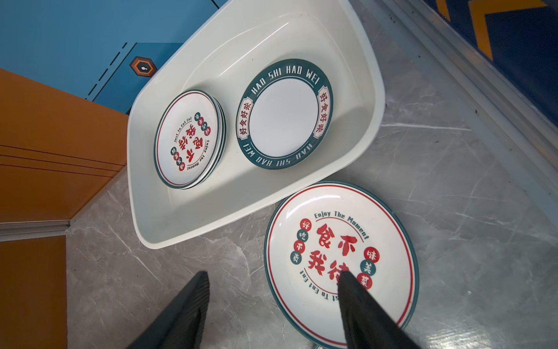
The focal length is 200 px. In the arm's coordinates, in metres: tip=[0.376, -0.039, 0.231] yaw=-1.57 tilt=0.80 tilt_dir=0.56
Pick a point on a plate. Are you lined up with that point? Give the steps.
Plate: pixel (334, 229)
Where the gripper would land, going straight down: (341, 232)
Error right in the picture ~ -0.011 m
Error up in the picture ~ 0.004 m
Picture right, in the arm's axes = (cos(yaw), sin(yaw)) = (cos(-1.57), sin(-1.57)) = (0.001, -1.000)
Picture up, in the arm's axes = (-sin(yaw), cos(yaw)) = (1.000, 0.001)
Move = error right * picture right + error up * picture up = -0.011 * (0.001, -1.000) + 0.004 * (1.000, 0.001) = (0.004, 0.011) m
New position = tip + move = (0.376, -0.039) + (0.004, 0.011) = (0.380, -0.028) m
Distance to move = sqrt(0.004**2 + 0.011**2) = 0.012 m
Lined up (within 0.02 m)? 0.012 < 0.02, so yes
